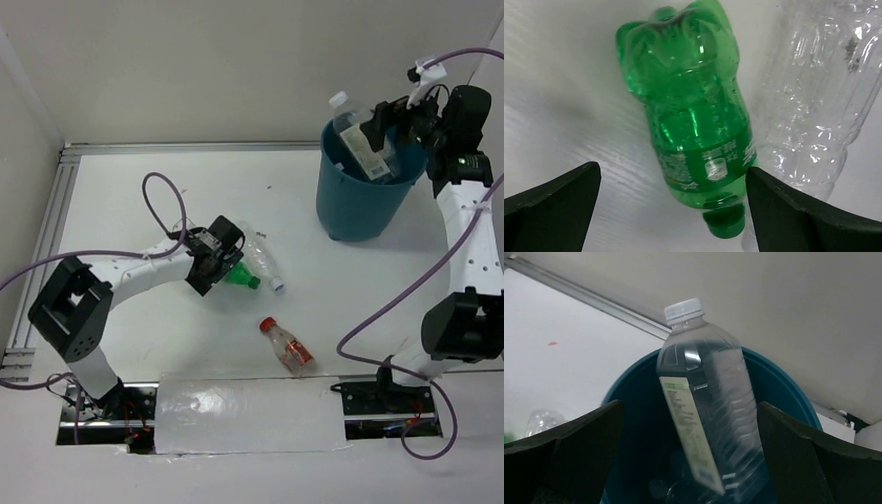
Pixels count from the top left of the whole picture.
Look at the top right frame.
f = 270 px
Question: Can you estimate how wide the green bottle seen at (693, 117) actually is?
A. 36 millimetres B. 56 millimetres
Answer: B.

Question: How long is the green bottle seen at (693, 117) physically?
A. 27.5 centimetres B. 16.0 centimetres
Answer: B.

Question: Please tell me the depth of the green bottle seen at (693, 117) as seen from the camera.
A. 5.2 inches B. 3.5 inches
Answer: A.

